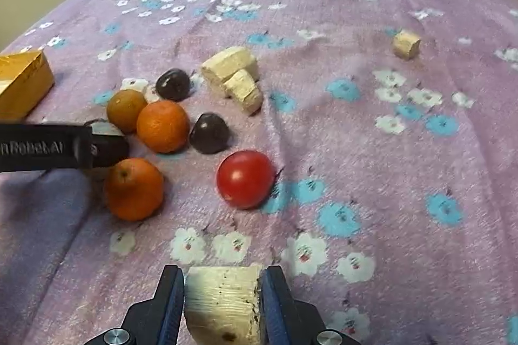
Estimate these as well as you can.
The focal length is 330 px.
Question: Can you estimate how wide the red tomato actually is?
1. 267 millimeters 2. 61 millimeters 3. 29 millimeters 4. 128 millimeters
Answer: 3

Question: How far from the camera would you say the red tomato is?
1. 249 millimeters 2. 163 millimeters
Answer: 2

